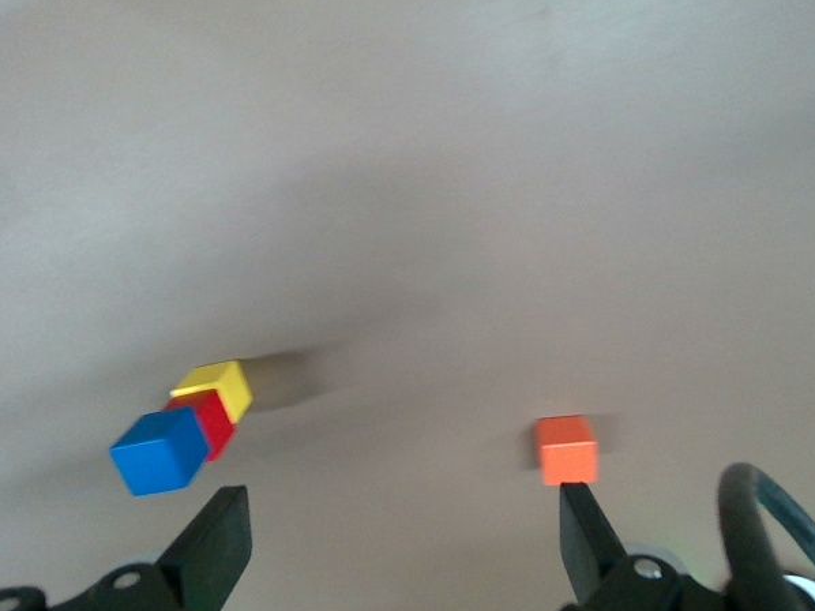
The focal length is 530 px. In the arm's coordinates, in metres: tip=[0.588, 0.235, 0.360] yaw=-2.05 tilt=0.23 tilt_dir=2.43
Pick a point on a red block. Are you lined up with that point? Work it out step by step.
Red block: pixel (211, 420)
Where the gripper would land: (443, 234)
Error right in the picture ≈ -0.212 m
Error up in the picture ≈ -0.155 m
Picture right, in the arm's axes = (cos(yaw), sin(yaw)) = (cos(-2.05), sin(-2.05)) = (-0.461, -0.887)
Picture up, in the arm's axes = (-sin(yaw), cos(yaw)) = (0.887, -0.461)
Move = error right × picture right + error up × picture up = -0.212 × (-0.461, -0.887) + (-0.155) × (0.887, -0.461) = (-0.040, 0.259) m
Target = tip + move = (0.588, 0.235) + (-0.040, 0.259) = (0.548, 0.494) m
Distance to move = √((-0.040)² + 0.259²) = 0.262 m
Lined up (within 0.02 m)? 0.262 ≥ 0.02, so no
